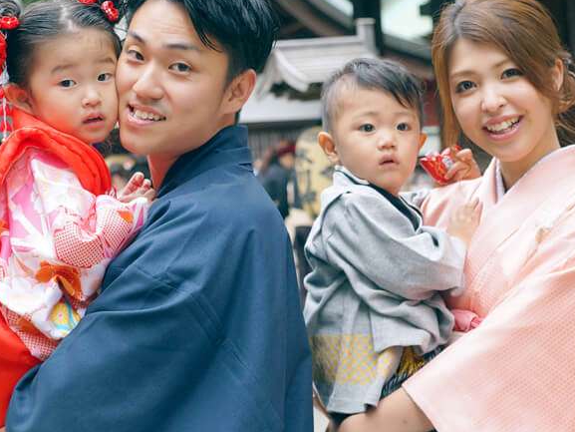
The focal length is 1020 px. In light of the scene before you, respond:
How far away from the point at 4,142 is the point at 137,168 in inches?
312

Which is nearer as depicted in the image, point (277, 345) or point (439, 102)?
point (277, 345)

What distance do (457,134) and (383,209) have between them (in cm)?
51

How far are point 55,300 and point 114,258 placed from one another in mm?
131

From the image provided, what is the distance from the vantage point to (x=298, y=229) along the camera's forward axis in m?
7.53

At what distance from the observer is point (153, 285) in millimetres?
1565

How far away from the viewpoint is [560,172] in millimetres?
1952

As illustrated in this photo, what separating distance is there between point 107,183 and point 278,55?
752 centimetres

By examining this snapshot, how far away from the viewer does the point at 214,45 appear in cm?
175

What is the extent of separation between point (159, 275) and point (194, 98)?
1.11 feet

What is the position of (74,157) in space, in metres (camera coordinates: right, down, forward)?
(-0.39, -0.11, 1.87)

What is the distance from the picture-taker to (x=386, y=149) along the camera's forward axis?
1912mm

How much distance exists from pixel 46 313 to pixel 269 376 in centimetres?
41

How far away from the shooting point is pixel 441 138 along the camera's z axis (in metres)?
2.32

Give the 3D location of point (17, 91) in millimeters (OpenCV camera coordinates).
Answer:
(-536, -247, 2010)

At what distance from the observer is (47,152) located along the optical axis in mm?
1897

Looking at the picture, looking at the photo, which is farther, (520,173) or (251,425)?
(520,173)

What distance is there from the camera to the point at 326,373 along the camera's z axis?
188cm

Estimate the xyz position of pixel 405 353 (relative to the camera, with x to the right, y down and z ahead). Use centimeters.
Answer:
(21, 25, 185)

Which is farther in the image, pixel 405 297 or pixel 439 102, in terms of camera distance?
pixel 439 102

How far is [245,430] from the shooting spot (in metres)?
1.56
